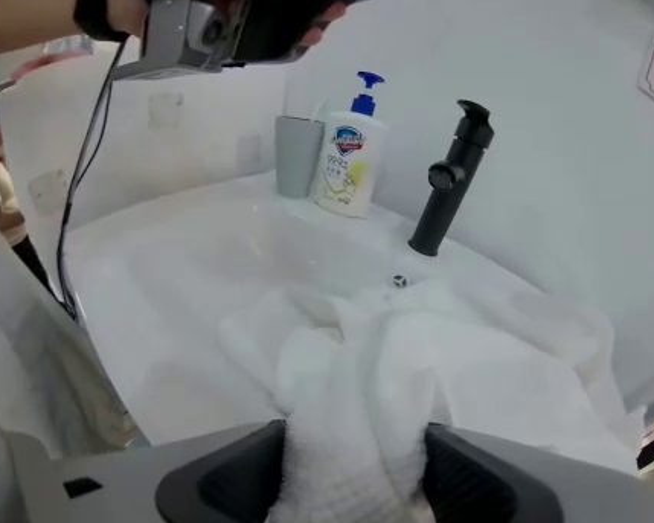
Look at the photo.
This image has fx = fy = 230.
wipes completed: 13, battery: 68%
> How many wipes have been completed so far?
13 wipes
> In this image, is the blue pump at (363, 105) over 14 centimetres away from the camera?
yes
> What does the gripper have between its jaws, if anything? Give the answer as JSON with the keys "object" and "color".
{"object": "towel", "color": "white"}
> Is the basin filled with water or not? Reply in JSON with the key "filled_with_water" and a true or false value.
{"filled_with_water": false}
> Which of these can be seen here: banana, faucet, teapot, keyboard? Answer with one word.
Faucet
